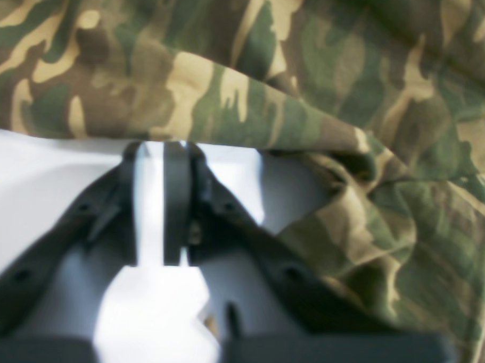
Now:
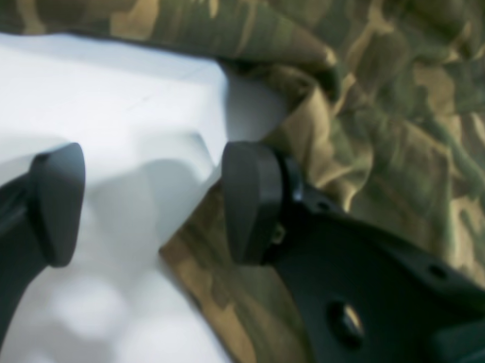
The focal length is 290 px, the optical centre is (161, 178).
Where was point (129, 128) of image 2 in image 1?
hidden
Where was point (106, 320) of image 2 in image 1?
out of view
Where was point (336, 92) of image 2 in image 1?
[371, 173]
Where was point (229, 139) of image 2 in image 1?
[265, 216]
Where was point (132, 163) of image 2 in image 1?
hidden
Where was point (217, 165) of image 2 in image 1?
hidden
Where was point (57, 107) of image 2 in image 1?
hidden
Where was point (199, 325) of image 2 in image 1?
out of view
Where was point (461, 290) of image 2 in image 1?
on the gripper
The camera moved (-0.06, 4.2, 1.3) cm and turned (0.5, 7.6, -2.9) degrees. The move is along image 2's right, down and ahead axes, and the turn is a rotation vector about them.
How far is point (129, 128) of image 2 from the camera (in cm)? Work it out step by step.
In image 1: hidden, so can't triangulate
Estimated depth ≈ 13.2 cm
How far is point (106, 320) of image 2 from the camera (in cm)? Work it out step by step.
In image 1: out of view, so can't triangulate
Estimated depth ≈ 12.0 cm
